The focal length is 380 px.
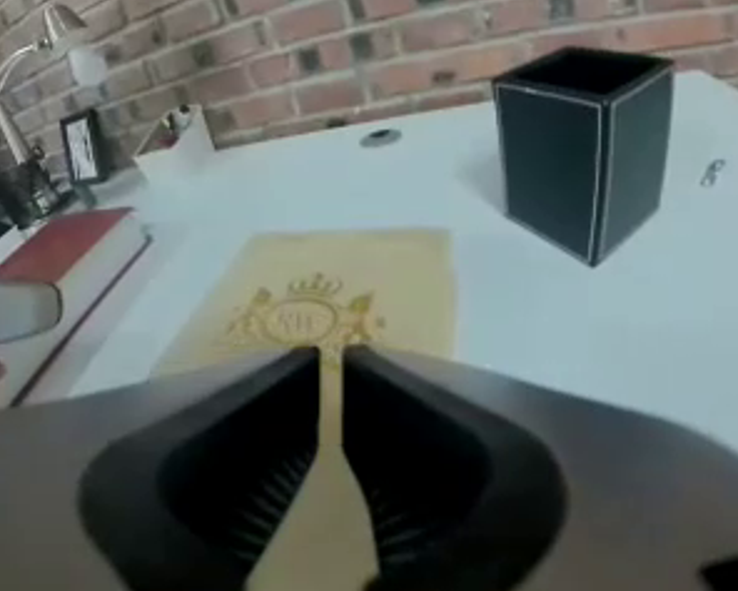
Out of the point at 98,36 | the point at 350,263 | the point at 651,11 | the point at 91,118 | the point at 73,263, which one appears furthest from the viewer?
the point at 91,118

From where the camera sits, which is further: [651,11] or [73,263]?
[651,11]

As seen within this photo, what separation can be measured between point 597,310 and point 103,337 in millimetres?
376

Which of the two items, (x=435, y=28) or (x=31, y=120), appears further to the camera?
(x=31, y=120)

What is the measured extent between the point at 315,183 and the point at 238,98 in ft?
0.85

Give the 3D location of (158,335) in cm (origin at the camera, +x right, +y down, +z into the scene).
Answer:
(-16.9, 4.1, 29.2)

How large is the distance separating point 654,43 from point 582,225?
1.434 feet

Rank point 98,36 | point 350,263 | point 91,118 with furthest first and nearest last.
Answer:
1. point 91,118
2. point 98,36
3. point 350,263

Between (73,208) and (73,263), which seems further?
(73,208)

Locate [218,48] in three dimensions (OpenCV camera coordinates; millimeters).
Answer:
(-232, -366, 458)

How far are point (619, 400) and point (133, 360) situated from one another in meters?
0.32

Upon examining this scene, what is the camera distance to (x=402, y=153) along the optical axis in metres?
0.42

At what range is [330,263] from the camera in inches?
9.29

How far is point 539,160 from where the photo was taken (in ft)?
0.73

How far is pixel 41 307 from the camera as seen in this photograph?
0.13 meters

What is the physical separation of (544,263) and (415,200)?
0.14 metres

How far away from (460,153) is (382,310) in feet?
0.86

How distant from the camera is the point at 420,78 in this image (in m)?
0.47

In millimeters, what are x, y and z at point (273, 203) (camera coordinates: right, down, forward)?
(-108, -100, 407)

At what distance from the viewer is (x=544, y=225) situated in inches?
10.14

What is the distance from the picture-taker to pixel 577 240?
237 mm

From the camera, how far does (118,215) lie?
35.6cm

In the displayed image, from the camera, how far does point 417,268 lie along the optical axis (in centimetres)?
21.7
